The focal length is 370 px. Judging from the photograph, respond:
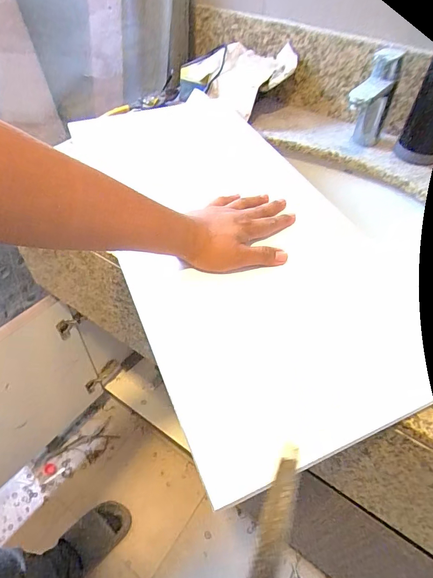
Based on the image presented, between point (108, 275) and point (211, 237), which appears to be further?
point (108, 275)

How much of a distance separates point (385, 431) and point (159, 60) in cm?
91.0

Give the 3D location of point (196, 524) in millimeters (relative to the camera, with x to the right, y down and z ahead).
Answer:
(-57, 667, 1039)

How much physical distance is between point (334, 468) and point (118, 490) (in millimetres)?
835

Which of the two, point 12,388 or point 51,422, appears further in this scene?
point 51,422

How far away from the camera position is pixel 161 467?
114.2 cm

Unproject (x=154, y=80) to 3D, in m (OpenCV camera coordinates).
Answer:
(-0.157, -0.527, 0.927)

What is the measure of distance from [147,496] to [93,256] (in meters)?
0.859

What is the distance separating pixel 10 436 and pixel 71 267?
1.848 feet

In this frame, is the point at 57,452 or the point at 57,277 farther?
the point at 57,452

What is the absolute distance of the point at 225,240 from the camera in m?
0.409

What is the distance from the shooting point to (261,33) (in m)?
0.778

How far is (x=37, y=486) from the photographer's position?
1096 mm

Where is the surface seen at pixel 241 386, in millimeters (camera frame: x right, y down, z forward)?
(49, 196, 740)

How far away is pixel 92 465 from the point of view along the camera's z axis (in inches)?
44.93

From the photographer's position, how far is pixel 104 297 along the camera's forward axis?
0.616m

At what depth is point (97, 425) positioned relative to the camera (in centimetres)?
121.4

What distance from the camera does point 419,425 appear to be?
356mm

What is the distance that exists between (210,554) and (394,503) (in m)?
0.731

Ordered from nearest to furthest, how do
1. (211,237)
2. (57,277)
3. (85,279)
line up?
(211,237) → (85,279) → (57,277)

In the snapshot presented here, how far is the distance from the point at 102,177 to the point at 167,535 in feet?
3.467

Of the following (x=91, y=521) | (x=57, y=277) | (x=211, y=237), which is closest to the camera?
(x=211, y=237)

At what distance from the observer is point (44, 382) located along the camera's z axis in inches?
36.13
